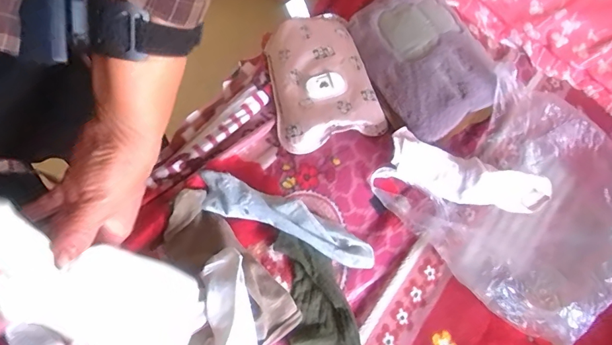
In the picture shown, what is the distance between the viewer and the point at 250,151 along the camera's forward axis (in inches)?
25.74

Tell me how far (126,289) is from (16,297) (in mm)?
68

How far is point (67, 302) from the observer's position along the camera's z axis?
0.32 m

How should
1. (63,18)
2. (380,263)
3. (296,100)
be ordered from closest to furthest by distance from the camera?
(63,18), (380,263), (296,100)

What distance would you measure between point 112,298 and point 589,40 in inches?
32.40

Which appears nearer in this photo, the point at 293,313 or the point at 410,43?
the point at 293,313

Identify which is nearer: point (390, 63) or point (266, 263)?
point (266, 263)

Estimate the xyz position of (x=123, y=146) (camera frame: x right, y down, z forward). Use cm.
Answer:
(-12.6, -1.8, 30.7)

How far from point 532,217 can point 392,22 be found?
0.36 metres

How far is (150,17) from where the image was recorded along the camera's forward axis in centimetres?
27.6

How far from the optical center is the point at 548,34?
0.74 m

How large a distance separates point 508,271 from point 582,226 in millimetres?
199

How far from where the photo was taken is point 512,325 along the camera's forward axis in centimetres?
56.0

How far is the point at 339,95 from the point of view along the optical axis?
25.73 inches

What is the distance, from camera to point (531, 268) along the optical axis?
0.53 metres

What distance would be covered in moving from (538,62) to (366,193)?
1.411ft

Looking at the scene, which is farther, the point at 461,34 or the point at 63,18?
the point at 461,34

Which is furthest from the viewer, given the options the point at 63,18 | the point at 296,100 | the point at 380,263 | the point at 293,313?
the point at 296,100

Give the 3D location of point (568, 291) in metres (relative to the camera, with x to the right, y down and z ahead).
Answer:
(0.323, 0.146, 0.515)

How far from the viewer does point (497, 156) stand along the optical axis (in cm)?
67.8

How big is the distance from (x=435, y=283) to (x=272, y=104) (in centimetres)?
36.1

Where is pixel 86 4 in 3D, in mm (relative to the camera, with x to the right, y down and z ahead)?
(-139, -106, 283)

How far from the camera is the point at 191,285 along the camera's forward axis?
349 mm
